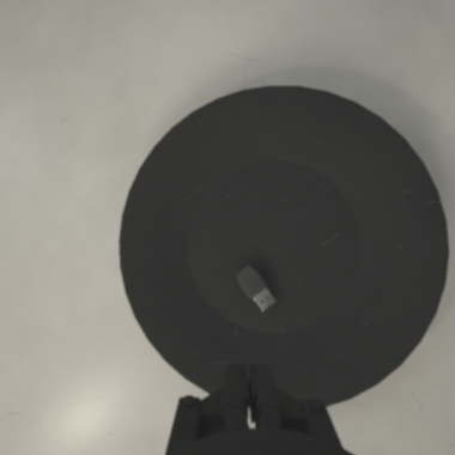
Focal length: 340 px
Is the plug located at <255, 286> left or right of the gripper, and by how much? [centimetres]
For the plug located at <255, 286>: 1.1 cm to the right.
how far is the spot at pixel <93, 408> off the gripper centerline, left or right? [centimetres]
From here, 11.8 cm to the left.
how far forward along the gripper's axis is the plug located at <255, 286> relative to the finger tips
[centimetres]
Estimated 10.2 cm.
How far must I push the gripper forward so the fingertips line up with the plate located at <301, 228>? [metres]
Close to 0.118 m.
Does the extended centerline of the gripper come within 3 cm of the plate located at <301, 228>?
No
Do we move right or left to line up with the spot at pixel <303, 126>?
From what I can see, right.
